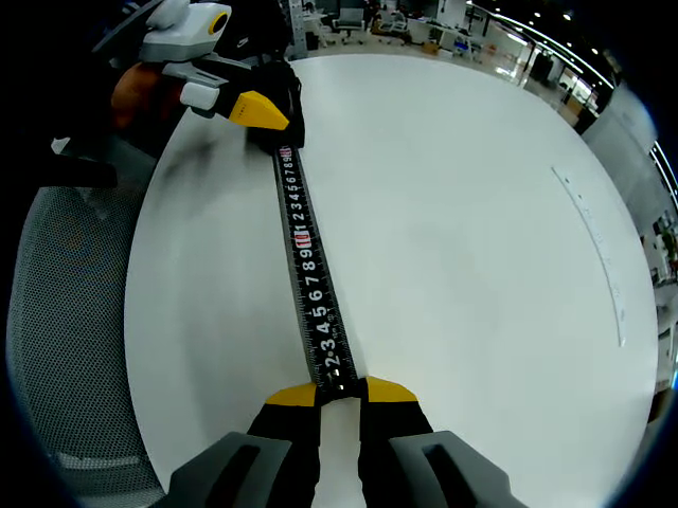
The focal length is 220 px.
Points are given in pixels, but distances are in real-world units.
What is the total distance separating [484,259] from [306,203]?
143mm

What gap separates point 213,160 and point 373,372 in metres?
0.257

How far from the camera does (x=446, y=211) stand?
0.167m

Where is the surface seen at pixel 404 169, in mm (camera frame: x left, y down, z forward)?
(-56, -91, 183)

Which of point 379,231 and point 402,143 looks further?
point 402,143

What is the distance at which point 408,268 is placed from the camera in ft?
0.493

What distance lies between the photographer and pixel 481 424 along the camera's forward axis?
0.358 ft

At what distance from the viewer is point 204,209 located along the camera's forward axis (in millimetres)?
174

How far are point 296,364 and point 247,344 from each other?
3.6 cm

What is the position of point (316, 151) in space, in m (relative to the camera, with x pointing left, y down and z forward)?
(0.025, -0.113, 0.192)

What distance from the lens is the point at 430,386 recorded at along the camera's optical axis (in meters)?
0.123

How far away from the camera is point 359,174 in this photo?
0.180 metres

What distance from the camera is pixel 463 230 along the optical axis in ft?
0.528

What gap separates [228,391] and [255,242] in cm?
11.0

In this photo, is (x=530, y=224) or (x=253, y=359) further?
(x=530, y=224)

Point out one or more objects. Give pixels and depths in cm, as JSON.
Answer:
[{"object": "stretched blade", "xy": [307, 264], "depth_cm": 13.2}]

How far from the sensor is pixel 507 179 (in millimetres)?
185

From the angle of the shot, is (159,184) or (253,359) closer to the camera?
(253,359)
